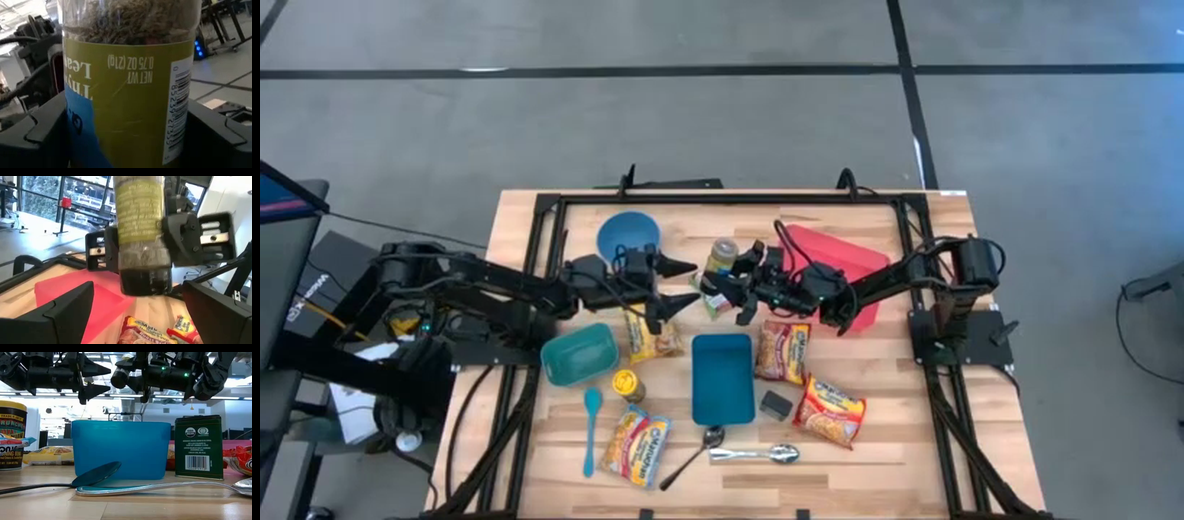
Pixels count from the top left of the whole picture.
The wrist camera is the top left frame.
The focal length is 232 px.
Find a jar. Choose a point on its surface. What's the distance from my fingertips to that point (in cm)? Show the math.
Where the fingertips would meet: pixel (121, 97), depth ~ 10.9 cm
Jar: pixel (129, 71), depth ~ 6.2 cm
Forward = object depth - fingertip depth = 6.2 - 10.9 = -4.7 cm
Right of the fingertips ~ -0.2 cm
Down from the fingertips ~ -1.5 cm
Distance = sqrt(forward**2 + right**2 + down**2) = sqrt((-4.7)**2 + (-0.2)**2 + (-1.5)**2) = 4.9 cm
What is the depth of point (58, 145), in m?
0.07
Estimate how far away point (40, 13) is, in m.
4.37
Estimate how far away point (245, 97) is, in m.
2.55
